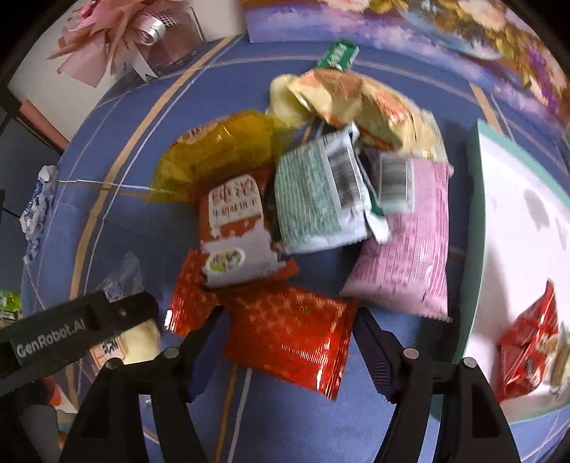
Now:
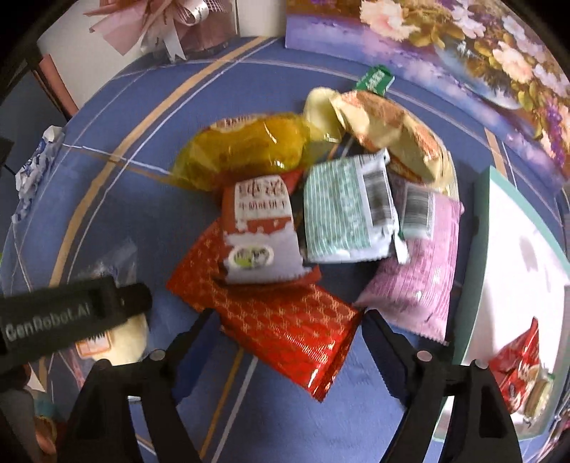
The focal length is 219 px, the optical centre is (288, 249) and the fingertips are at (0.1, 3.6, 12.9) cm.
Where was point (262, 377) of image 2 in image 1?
[259, 387]
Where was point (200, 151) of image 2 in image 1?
[171, 167]
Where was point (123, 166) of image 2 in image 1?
[115, 191]
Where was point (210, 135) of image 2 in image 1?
[177, 149]
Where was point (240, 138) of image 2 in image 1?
[205, 145]
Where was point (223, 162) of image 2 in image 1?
[194, 173]
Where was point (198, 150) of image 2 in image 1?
[169, 165]
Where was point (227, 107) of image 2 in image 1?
[201, 114]
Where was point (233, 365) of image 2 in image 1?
[231, 377]
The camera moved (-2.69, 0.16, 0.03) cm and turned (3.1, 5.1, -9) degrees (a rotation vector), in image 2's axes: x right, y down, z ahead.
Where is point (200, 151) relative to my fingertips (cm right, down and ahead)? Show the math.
Same point in image 1: (171, 167)
Lens distortion: too large to triangulate
Depth ≈ 15.0 cm
Right of the camera ≈ -7.0 cm
Down from the camera ≈ -7.7 cm
From the fingertips = (right, down, depth) - fingertips = (-7.0, -7.7, 15.0) - (0.1, 3.6, 12.9) = (-7.1, -11.3, 2.1) cm
Would closing now pinch that exact spot? no
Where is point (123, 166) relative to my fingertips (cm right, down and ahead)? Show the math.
Same point in image 1: (115, 191)
Lens distortion: too large to triangulate
Depth ≈ 18.7 cm
Right of the camera ≈ -19.2 cm
Down from the camera ≈ -9.8 cm
From the fingertips = (right, down, depth) - fingertips = (-19.2, -9.8, 18.7) - (0.1, 3.6, 12.9) = (-19.3, -13.4, 5.8) cm
Would closing now pinch that exact spot? no
